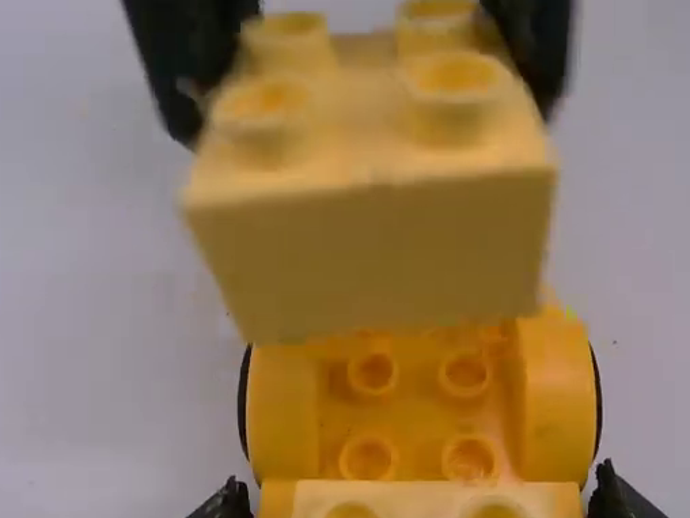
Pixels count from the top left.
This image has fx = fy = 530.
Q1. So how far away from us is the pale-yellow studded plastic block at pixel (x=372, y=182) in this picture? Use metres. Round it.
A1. about 0.05 metres

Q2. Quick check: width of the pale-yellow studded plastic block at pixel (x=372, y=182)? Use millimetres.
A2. about 32 millimetres

